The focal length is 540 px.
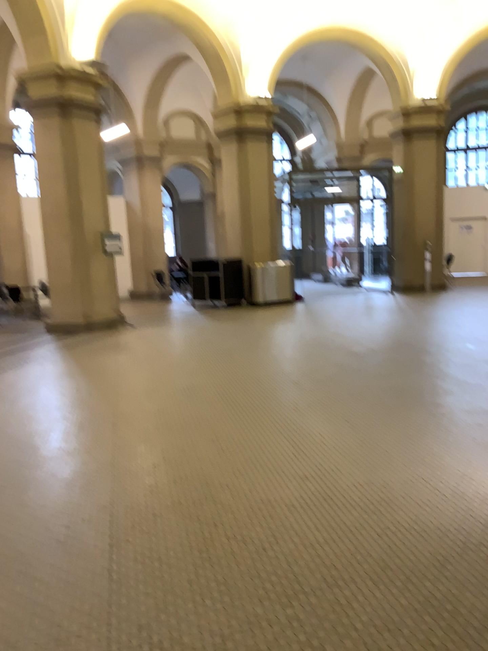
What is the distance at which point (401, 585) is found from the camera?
7.75ft

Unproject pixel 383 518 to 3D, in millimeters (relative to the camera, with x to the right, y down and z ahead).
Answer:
(744, 1046, 2906)

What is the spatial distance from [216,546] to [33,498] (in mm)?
1346

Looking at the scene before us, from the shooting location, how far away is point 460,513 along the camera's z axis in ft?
9.58

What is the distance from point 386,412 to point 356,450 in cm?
86

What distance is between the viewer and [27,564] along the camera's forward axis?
2.65m

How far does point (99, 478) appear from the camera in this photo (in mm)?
3604

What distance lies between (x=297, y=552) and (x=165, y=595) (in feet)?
2.18

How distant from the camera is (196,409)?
493 centimetres

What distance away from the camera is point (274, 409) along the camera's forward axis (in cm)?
484

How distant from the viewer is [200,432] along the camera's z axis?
4367 mm

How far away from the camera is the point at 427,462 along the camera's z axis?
3.58 metres

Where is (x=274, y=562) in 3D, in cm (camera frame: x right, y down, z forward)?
(14, 113, 257)

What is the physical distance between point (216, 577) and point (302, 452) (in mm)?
1509

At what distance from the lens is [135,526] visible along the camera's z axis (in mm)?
2961

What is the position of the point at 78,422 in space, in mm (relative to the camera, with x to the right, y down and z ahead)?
(-1445, 856, 4711)

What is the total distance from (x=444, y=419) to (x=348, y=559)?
7.02 ft
